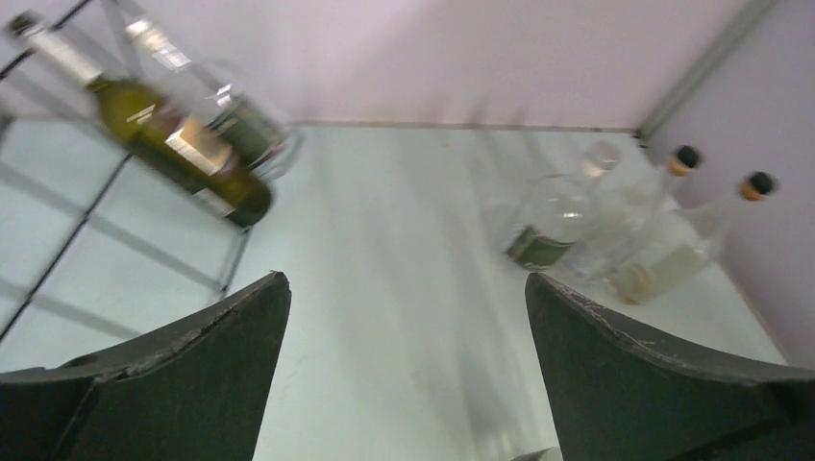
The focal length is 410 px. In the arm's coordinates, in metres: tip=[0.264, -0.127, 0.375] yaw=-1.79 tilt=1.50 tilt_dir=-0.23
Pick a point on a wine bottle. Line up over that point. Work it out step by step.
Wine bottle: pixel (264, 141)
Going straight down, the gripper lands at: (332, 441)
Offset right in the image ≈ -0.129 m
Offset up in the image ≈ 0.331 m
Image right, in the arm's axes = (cos(yaw), sin(yaw)) = (cos(-1.79), sin(-1.79)) = (-0.217, -0.976)
Image up, in the arm's axes = (-sin(yaw), cos(yaw)) = (0.976, -0.217)
Move = offset right × image right + offset up × image up = -0.129 × (-0.217, -0.976) + 0.331 × (0.976, -0.217) = (0.351, 0.054) m
Target = tip + move = (0.264, -0.127) + (0.351, 0.054) = (0.615, -0.073) m
Distance to move = √(0.351² + 0.054²) = 0.355 m
Lined up before moving (within 0.02 m)? 0.355 ≥ 0.02, so no
